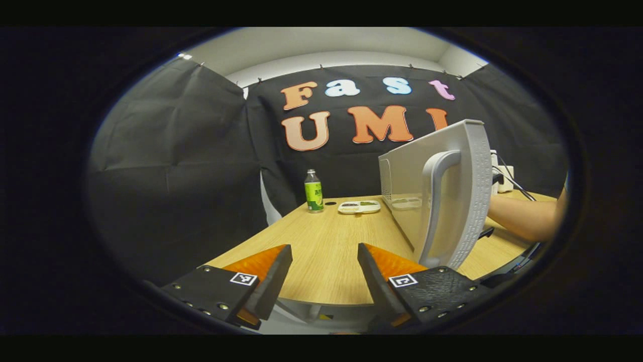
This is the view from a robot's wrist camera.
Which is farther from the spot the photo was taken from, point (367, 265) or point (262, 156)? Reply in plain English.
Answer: Point (262, 156) is farther.
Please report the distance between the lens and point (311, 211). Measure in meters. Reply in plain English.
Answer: Point (311, 211) sits about 0.618 m away.
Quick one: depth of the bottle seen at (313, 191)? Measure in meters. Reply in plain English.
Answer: Its depth is about 0.598 m.
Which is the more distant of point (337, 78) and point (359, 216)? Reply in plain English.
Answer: The more distant is point (337, 78).
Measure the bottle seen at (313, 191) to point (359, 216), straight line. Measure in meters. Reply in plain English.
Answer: 0.198 m
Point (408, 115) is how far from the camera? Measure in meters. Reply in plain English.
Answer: 0.785 m.
